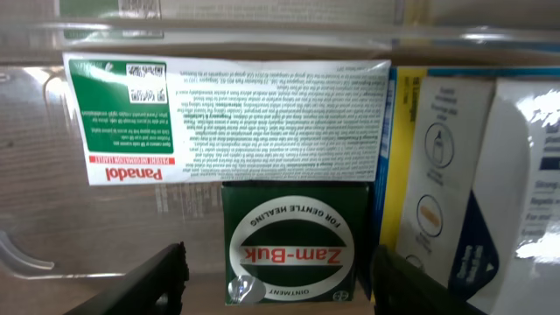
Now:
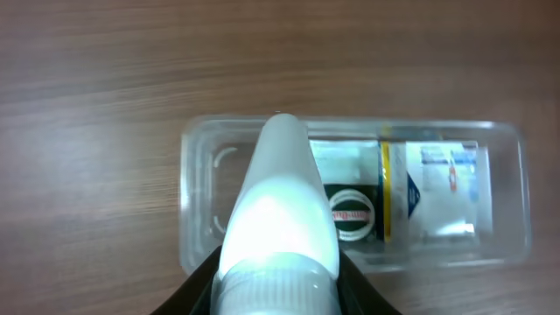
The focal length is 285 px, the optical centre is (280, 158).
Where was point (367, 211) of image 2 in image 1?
[339, 248]
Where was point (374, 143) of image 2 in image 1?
[381, 70]
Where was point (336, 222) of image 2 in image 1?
[256, 268]
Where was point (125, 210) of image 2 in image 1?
out of view
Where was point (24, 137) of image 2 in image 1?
out of view
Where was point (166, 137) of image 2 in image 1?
out of view
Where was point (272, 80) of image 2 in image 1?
out of view
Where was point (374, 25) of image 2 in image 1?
out of view
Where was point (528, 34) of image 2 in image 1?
out of view
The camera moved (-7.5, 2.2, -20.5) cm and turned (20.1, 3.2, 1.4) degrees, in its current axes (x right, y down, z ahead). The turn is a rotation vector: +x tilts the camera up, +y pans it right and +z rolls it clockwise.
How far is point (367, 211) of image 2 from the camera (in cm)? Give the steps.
Same point in image 1: (339, 248)
Lens distortion: small
Without the rotation = (339, 248) rotated by (-20.1, -3.2, -1.4) degrees = (336, 374)
Parallax in y = 374 - 211 = 163 px
Pixels from centre = 374 - 158 = 216 px
Depth = (focal length · move down - pixels from centre · move ahead) / parallax = (285 · 2.2 - 216 · (-20.5)) / 163 = (627 - (-4428)) / 163 = 5055 / 163 = 31.0 cm
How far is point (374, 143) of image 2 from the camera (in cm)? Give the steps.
Same point in image 1: (381, 70)
Lens distortion: small
Without the rotation = (381, 70) rotated by (-20.1, -3.2, -1.4) degrees = (358, 171)
Parallax in y = 171 - 143 = 28 px
Pixels from centre = 171 - 158 = 13 px
Depth = (focal length · move down - pixels from centre · move ahead) / parallax = (285 · 2.2 - 13 · (-20.5)) / 28 = (627 - (-266.5)) / 28 = 893.5 / 28 = 31.9 cm
